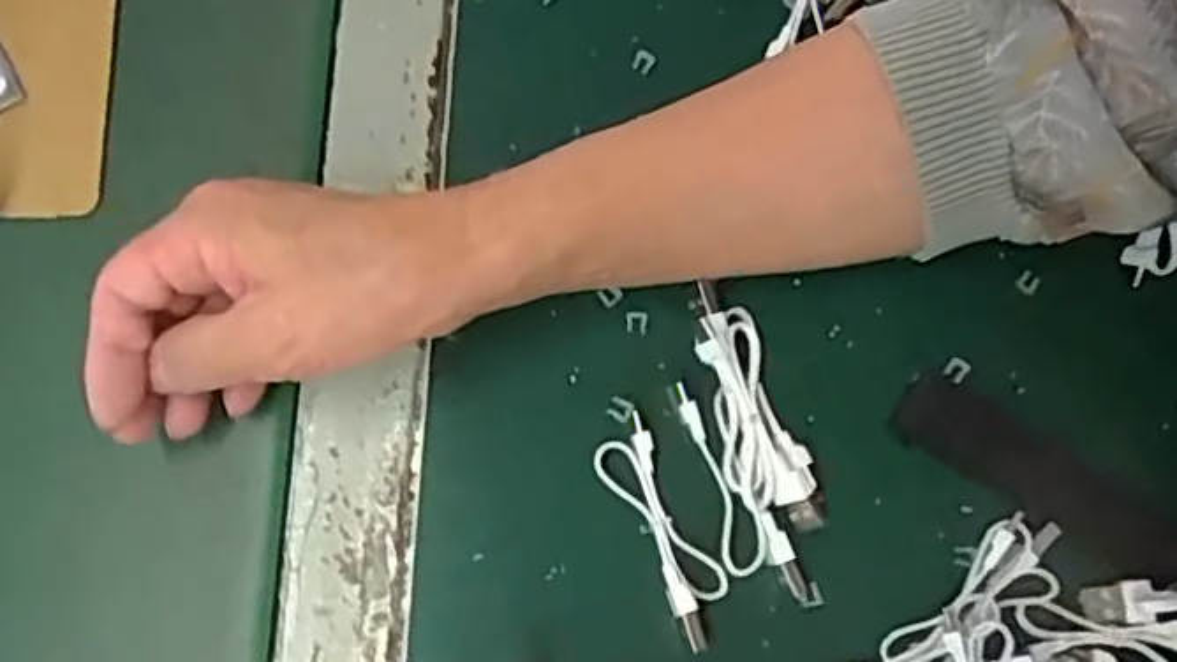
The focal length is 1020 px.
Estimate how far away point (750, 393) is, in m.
0.337
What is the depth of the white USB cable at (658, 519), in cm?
34.1
